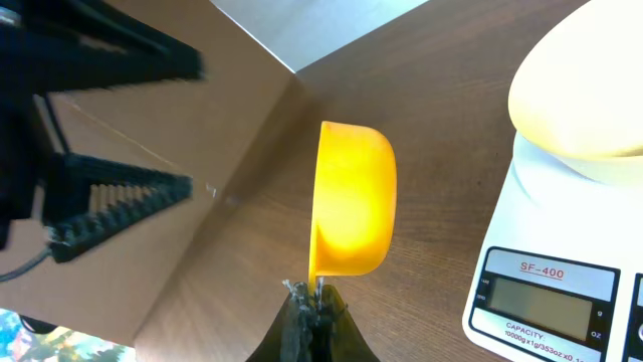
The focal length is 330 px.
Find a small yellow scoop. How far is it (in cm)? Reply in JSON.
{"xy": [356, 175], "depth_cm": 9.7}
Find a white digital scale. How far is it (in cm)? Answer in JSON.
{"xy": [555, 308], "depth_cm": 17.8}
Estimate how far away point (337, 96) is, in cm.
63.2
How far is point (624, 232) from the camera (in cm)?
16.6
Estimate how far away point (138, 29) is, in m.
0.130
